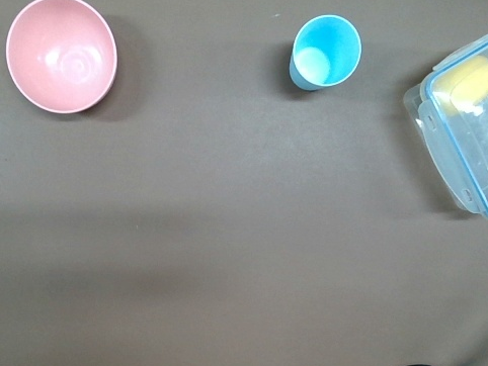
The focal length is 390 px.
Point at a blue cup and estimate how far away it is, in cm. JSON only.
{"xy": [326, 52], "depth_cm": 50.0}
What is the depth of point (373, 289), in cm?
56.5
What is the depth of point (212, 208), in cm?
54.8
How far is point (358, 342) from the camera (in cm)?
58.0
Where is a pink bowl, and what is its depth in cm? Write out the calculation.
Location: (61, 46)
Edges: (6, 54), (116, 54)
Apparent size = 116 - 6 = 110 px
Actual size ~ 13.4 cm
Distance from the camera = focal length * actual size / apparent size = 390 * 13.4 / 110 = 47.5 cm
